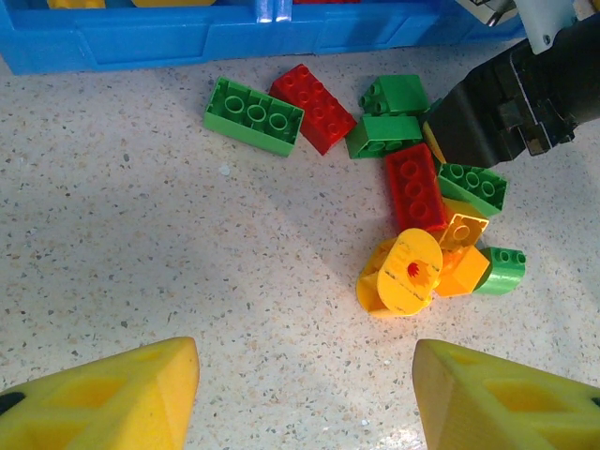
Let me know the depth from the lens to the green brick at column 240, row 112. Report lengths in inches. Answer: Looks like 9.8 inches.
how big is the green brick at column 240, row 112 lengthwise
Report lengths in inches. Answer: It comes to about 2.5 inches.
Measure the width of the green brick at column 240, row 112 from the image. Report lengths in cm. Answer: About 3.7 centimeters across.
